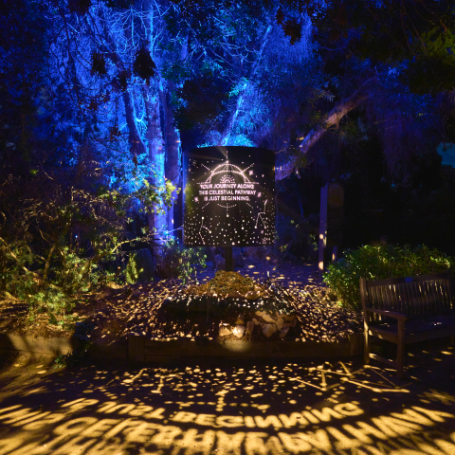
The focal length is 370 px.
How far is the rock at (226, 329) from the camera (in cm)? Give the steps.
Opposite edges: (221, 322), (221, 336)
True size ~ 19.1 cm
Apparent size = 336 - 322 = 14 px
Distance from the camera = focal length * true size / apparent size = 370 * 19.1 / 14 = 504.8 cm
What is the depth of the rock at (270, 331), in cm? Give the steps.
Opposite edges: (262, 329), (277, 329)
True size ~ 19.7 cm
Apparent size = 277 - 262 = 15 px
Distance from the camera = focal length * true size / apparent size = 370 * 19.7 / 15 = 485.9 cm
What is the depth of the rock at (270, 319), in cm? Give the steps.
Opposite edges: (263, 314), (274, 323)
True size ~ 19.3 cm
Apparent size = sqrt((274 - 263)**2 + (323 - 314)**2) = 14 px
Distance from the camera = focal length * true size / apparent size = 370 * 19.3 / 14 = 510.1 cm
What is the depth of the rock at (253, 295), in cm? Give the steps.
Opposite edges: (244, 295), (259, 295)
True size ~ 21.7 cm
Apparent size = 259 - 244 = 15 px
Distance from the camera = focal length * true size / apparent size = 370 * 21.7 / 15 = 535.3 cm
